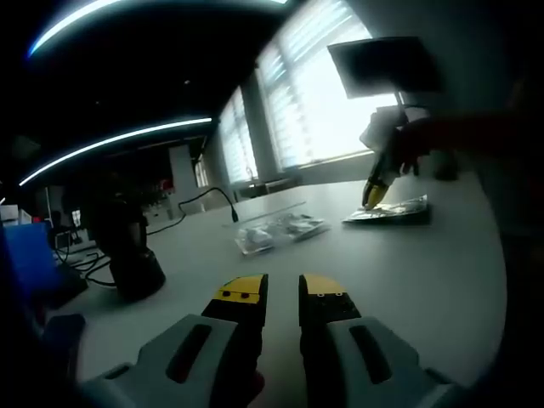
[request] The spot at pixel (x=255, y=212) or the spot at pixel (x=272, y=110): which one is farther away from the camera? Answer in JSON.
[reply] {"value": "spot at pixel (x=272, y=110)"}
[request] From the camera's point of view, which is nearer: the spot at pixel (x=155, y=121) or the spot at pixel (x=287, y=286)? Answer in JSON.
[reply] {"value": "spot at pixel (x=287, y=286)"}
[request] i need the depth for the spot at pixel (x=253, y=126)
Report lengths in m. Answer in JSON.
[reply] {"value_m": 2.513}
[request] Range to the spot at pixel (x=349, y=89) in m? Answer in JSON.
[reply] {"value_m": 0.678}
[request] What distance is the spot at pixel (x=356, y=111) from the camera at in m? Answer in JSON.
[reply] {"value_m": 1.168}
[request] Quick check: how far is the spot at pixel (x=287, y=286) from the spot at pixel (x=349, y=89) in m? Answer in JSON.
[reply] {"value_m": 0.873}
